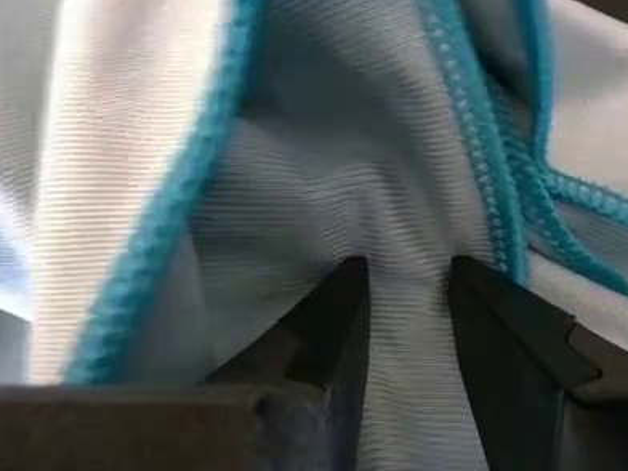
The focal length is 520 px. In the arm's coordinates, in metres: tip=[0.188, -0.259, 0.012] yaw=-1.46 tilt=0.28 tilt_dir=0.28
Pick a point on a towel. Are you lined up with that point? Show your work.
Towel: at (399, 237)
Where the gripper would land: (411, 278)
Offset right in the image ≈ -0.002 m
Offset up in the image ≈ 0.010 m
Image right, in the arm's axes = (cos(yaw), sin(yaw)) = (cos(-1.46), sin(-1.46)) = (0.111, -0.994)
Image up, in the arm's axes = (-sin(yaw), cos(yaw)) = (0.994, 0.111)
Move = offset right × image right + offset up × image up = -0.002 × (0.111, -0.994) + 0.010 × (0.994, 0.111) = (0.010, 0.003) m
Target = tip + move = (0.188, -0.259) + (0.010, 0.003) = (0.198, -0.256) m
Distance to move = √(0.010² + 0.003²) = 0.010 m
Lined up (within 0.02 m)? 0.010 < 0.02, so yes
